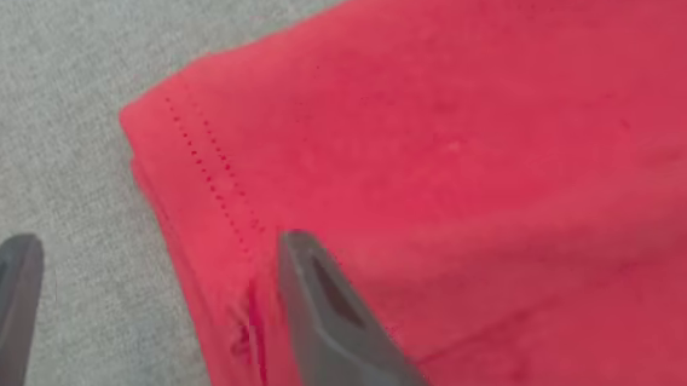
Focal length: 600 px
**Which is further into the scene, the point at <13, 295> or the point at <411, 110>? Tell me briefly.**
That's the point at <411, 110>.

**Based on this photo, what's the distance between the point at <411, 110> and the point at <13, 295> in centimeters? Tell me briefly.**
Looks like 8.9 cm.

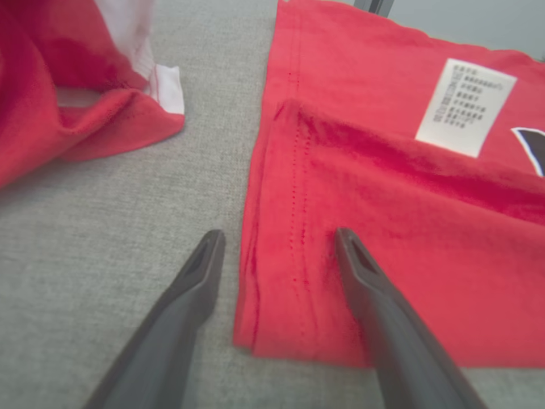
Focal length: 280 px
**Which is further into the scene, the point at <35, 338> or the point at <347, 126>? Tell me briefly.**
That's the point at <347, 126>.

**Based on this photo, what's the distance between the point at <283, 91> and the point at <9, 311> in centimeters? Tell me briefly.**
Looks like 13.5 cm.

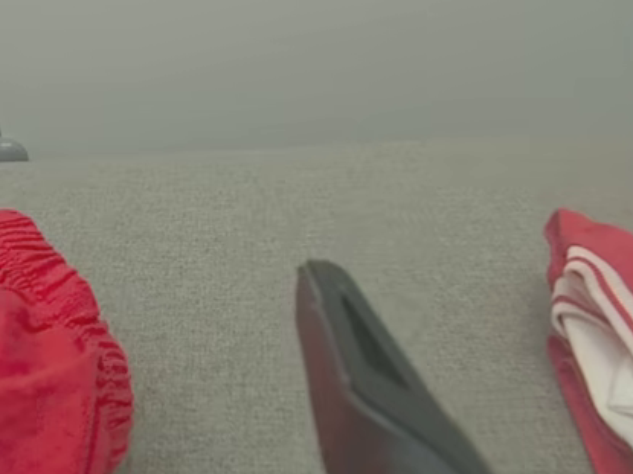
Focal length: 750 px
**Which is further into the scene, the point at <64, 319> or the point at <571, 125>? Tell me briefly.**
That's the point at <571, 125>.

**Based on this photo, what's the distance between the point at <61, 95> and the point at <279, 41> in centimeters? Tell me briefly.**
Looks like 20.4 cm.

